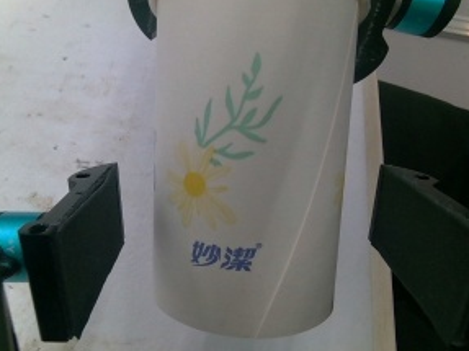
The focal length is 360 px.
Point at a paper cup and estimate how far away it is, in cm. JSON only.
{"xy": [257, 41], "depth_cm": 7.4}
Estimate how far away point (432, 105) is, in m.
0.349
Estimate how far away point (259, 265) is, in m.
0.090
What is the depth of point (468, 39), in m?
1.010
